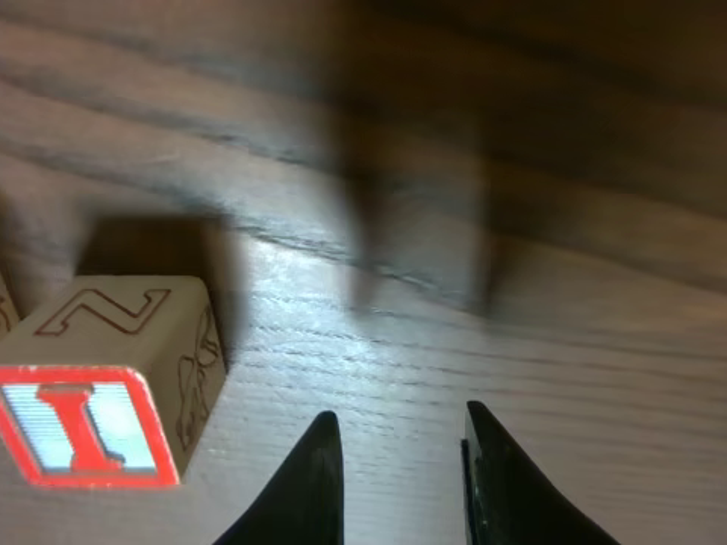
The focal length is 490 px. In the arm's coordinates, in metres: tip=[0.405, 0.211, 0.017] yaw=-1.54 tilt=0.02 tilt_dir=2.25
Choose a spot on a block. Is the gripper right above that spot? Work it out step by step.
Block: pixel (99, 380)
Going straight down, the gripper lands at: (390, 374)
Gap right in the picture ≈ -0.047 m
Gap up in the picture ≈ 0.020 m
Picture right, in the arm's axes = (cos(yaw), sin(yaw)) = (cos(-1.54), sin(-1.54)) = (0.031, -1.000)
Picture up, in the arm's axes = (-sin(yaw), cos(yaw)) = (1.000, 0.031)
Move = gap right × picture right + gap up × picture up = -0.047 × (0.031, -1.000) + 0.020 × (1.000, 0.031) = (0.019, 0.048) m
Target = tip + move = (0.405, 0.211) + (0.019, 0.048) = (0.424, 0.259) m
Length of the move = √(0.019² + 0.048²) = 0.052 m
Lined up (within 0.02 m)? 0.052 ≥ 0.02, so no
